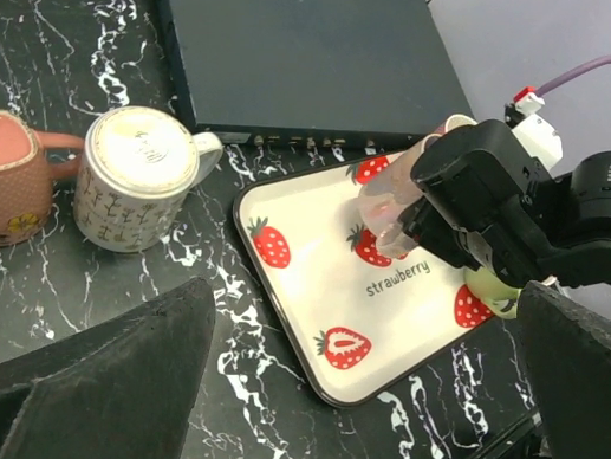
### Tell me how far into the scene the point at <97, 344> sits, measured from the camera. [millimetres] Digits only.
99

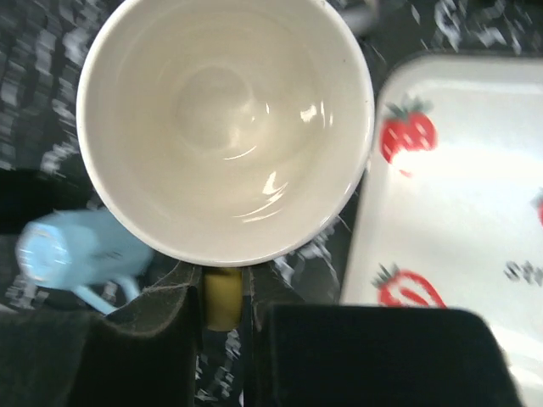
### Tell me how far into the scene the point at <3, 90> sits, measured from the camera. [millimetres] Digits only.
483

